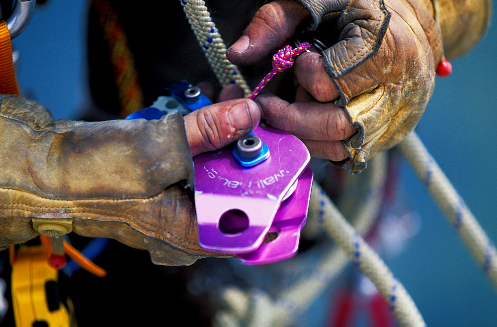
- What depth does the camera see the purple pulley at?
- 38.4 centimeters.
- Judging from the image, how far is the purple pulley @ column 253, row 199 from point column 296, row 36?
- 11.7 centimeters.
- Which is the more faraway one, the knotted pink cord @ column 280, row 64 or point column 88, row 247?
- Point column 88, row 247.
